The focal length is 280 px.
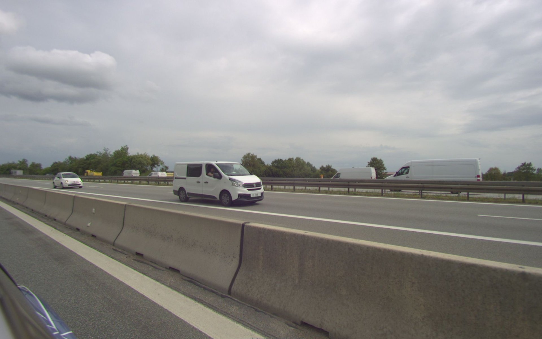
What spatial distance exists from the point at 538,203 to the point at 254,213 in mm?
12123

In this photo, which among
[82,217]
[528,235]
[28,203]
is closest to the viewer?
[528,235]

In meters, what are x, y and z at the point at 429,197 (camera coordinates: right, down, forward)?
(8.60, 1.47, 14.85)

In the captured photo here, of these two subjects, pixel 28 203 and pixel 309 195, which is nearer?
pixel 28 203

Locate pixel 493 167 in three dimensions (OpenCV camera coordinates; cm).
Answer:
(1568, -10, 1950)

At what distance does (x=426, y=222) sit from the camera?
801cm

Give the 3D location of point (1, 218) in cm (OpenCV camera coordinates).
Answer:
(-889, 163, 945)

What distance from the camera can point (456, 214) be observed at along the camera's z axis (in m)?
9.41

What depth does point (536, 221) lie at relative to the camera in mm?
7727

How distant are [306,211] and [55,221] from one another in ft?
26.6

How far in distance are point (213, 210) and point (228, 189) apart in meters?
2.43

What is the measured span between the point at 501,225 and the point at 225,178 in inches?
404

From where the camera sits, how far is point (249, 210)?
34.9 ft

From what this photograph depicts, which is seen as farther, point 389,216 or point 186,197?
point 186,197

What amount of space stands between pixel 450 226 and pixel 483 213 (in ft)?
10.8

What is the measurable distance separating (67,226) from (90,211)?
50.2 inches

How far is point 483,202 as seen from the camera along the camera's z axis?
12.7 meters

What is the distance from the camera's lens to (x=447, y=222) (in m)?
7.80

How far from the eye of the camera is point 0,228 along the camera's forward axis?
24.9 ft

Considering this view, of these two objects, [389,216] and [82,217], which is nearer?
[82,217]

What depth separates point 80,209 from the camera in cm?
756

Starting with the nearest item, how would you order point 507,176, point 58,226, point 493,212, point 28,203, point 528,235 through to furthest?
point 528,235, point 58,226, point 493,212, point 28,203, point 507,176

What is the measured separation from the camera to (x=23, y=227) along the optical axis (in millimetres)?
7643
